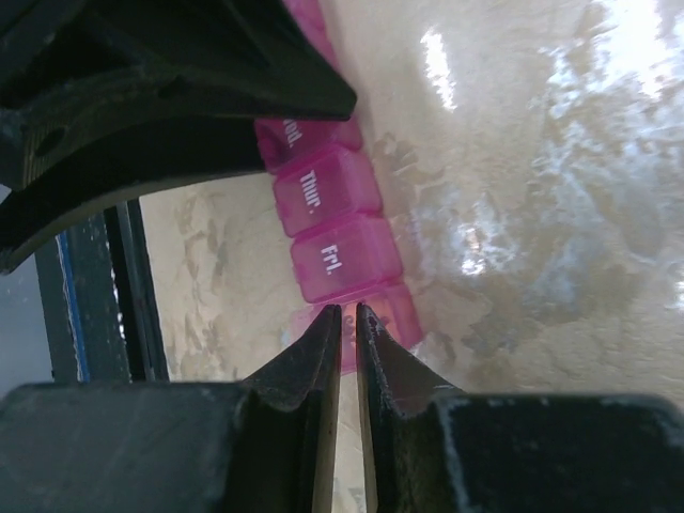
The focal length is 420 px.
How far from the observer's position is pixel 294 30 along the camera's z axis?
0.477 ft

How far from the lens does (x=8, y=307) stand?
1.298ft

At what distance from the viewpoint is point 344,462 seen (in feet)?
0.655

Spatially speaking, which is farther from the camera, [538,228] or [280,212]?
[280,212]

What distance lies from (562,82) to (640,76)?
0.85 inches

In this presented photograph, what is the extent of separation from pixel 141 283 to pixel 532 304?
0.809 ft

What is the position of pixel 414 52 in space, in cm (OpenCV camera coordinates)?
(2.5, -8.3, 16.5)

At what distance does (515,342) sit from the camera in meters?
0.153

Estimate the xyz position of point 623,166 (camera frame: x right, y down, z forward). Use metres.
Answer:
(0.086, -0.030, 0.130)

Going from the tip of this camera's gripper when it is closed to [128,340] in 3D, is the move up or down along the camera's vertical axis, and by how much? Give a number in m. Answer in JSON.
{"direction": "down", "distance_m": 0.036}

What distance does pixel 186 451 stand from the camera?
3.1 cm

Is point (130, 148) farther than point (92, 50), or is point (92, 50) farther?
point (130, 148)

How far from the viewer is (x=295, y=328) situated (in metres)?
0.200

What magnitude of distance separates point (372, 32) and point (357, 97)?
0.110ft

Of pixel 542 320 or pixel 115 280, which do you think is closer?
pixel 542 320

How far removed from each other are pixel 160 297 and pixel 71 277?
10.8cm

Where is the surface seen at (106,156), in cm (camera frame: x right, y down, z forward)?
(-8.2, -3.6, 14.0)

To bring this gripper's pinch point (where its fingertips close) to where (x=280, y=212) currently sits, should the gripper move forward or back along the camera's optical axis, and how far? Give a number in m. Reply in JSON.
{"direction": "forward", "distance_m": 0.028}

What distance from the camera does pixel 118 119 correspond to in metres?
0.098

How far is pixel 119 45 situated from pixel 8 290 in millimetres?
412

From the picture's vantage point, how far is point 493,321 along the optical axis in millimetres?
156

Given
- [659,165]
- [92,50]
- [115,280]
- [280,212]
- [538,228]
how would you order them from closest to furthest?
[92,50], [659,165], [538,228], [280,212], [115,280]

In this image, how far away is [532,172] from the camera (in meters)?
0.145

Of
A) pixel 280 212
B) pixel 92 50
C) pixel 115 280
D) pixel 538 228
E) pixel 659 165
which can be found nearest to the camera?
pixel 92 50

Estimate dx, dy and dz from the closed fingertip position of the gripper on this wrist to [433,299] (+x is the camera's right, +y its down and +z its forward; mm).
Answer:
(35, -3, 19)

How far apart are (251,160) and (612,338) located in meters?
0.152

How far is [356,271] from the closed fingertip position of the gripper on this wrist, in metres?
0.019
